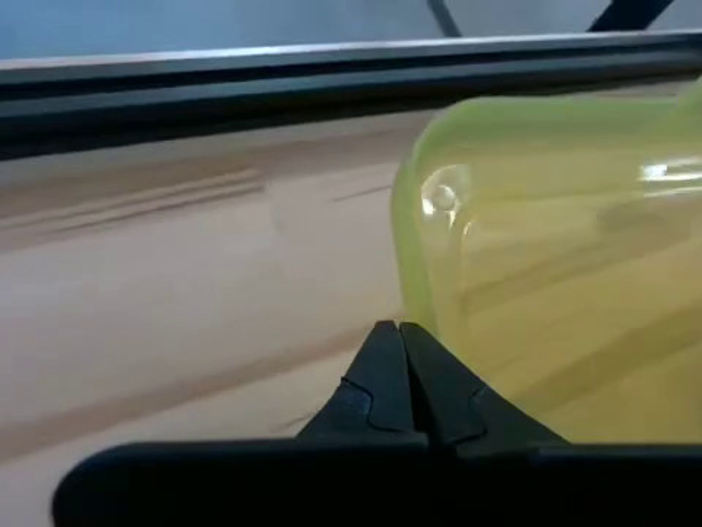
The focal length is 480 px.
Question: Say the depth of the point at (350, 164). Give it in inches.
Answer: Maybe 7.6 inches.

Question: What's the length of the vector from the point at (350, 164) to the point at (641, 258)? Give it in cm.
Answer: That's roughly 12.4 centimeters.

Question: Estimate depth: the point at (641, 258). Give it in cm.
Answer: It's 18.7 centimeters away.

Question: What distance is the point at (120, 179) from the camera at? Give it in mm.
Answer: Depth: 164 millimeters.

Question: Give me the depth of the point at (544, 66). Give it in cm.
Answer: The camera is 23.2 centimeters from the point at (544, 66).

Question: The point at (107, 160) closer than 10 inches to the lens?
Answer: Yes

